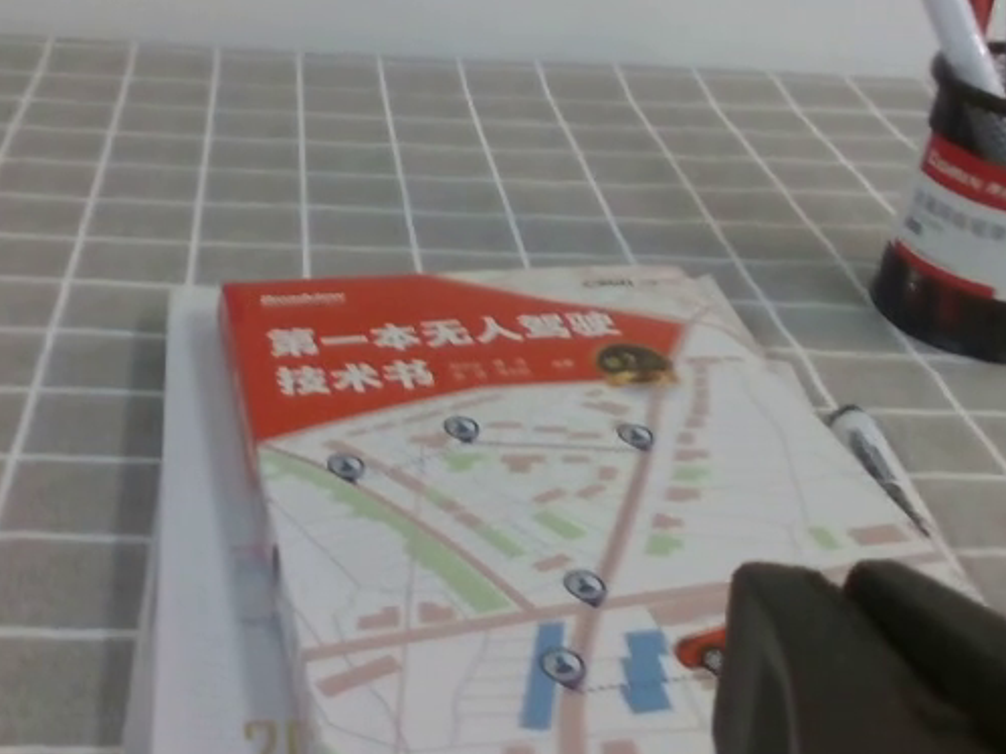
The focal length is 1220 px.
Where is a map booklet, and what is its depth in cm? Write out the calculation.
Pixel: (520, 472)
Opposite edges: (274, 582), (947, 553)
Span in the image = √((947 - 274)² + (582 - 553)²) = 674 px
Real span ≈ 17.7 cm
Depth = focal length · real span / span in the image = 1220 · 17.7 / 674 = 32.0 cm
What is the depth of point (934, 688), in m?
0.09
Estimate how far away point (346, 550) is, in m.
0.32
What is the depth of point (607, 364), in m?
0.40
